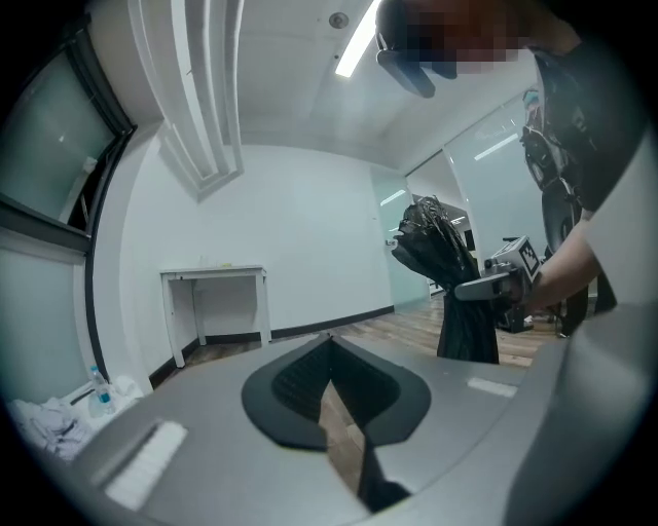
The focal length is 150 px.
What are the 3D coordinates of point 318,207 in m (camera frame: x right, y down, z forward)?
(-0.120, -0.696, 1.960)

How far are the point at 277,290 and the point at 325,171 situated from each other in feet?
5.820

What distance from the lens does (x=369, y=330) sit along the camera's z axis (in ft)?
5.085

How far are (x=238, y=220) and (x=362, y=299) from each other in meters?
1.821

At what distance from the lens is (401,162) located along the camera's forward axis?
8.142 ft

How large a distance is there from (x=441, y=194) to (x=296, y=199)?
3299 mm

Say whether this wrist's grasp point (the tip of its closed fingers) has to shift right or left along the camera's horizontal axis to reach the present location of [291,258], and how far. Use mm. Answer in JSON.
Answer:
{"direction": "left", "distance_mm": 424}

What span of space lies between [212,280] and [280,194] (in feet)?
4.155

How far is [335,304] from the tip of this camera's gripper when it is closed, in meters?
1.816

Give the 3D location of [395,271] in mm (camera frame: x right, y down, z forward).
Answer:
(1014, 173, 2205)

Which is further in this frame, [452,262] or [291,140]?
[291,140]

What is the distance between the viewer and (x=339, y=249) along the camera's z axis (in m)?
1.974

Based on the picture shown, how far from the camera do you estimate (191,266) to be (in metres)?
1.313

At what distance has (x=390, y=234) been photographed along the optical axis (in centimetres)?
227.2

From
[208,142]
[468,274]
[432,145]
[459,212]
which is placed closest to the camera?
[468,274]

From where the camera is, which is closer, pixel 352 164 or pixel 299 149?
pixel 299 149

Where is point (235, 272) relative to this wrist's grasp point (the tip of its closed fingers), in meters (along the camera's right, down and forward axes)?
(-0.671, 0.038, 0.920)

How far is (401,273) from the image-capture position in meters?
2.233

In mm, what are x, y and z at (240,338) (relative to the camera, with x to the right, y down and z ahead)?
(-946, 852, 1449)

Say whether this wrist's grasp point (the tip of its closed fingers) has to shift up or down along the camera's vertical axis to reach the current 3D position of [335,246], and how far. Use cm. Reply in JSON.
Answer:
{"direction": "up", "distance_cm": 23.4}

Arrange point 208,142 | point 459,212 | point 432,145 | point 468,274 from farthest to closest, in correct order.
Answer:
point 459,212 > point 432,145 > point 208,142 > point 468,274

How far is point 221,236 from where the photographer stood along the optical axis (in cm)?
154.5

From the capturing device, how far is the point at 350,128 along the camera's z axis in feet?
7.548

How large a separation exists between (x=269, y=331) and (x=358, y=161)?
9.164 feet

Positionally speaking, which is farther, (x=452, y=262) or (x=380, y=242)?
(x=380, y=242)

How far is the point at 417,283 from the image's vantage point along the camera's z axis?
2.310m

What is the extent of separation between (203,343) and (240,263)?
38.75 inches
